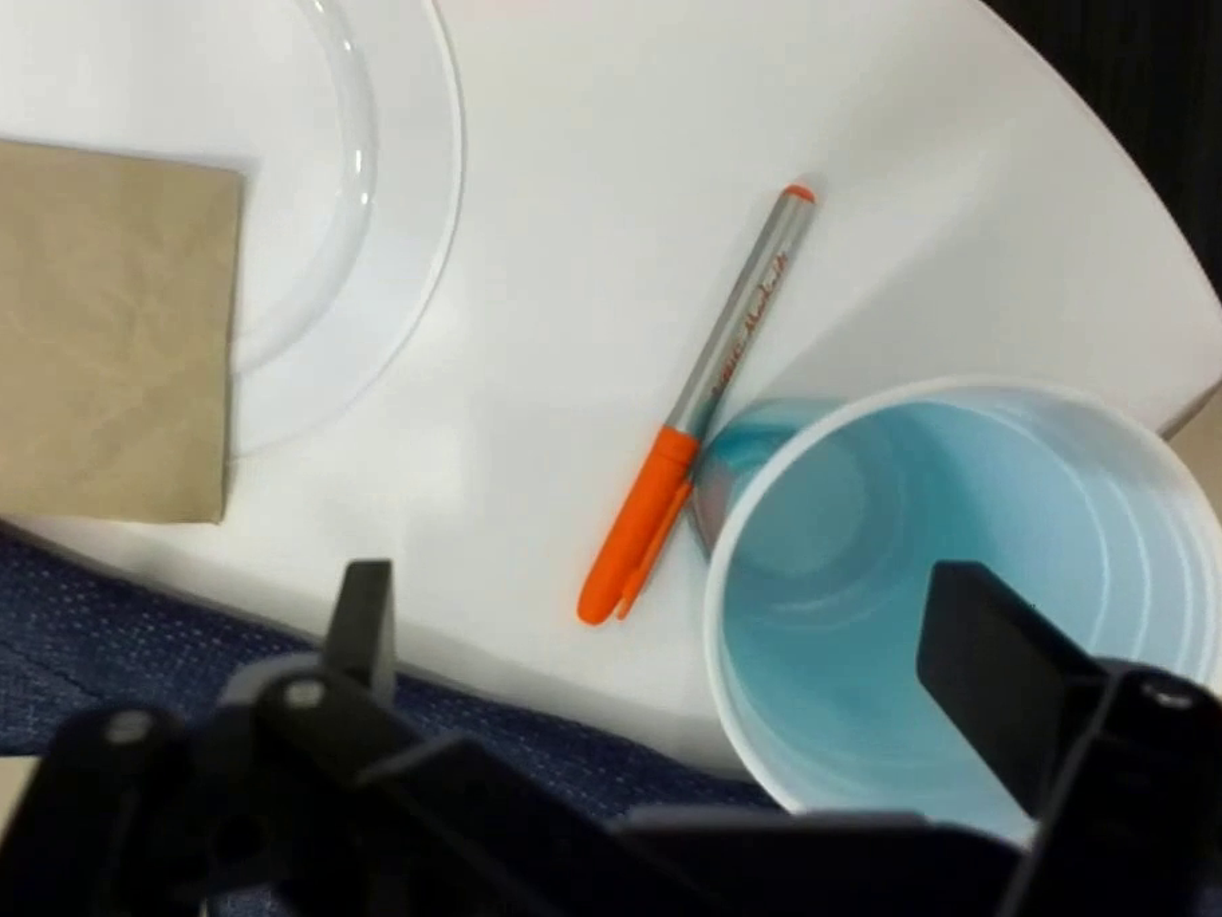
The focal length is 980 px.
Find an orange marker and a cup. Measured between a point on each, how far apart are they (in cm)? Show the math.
Orange marker: pixel (657, 498), depth ≈ 29.5 cm
Cup: pixel (990, 471), depth ≈ 25.0 cm
Difference in the image plane ≈ 7.6 cm
Depth difference = 29.5 - 25.0 = 4.5 cm
Distance = √(difference in the image plane² + depth difference²) = √(7.6² + 4.5²) = 8.8 cm
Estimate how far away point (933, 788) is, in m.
0.224
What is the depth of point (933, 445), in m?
0.274
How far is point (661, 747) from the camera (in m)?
0.318
